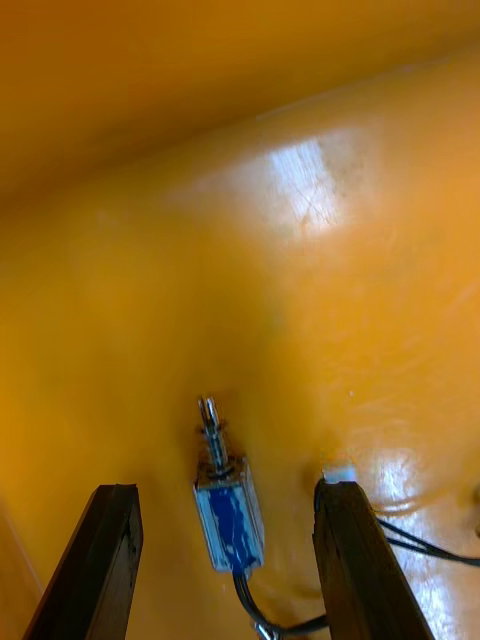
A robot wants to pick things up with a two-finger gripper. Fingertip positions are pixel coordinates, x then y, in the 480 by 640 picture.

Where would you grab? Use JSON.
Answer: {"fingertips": [[163, 495], [293, 485]]}

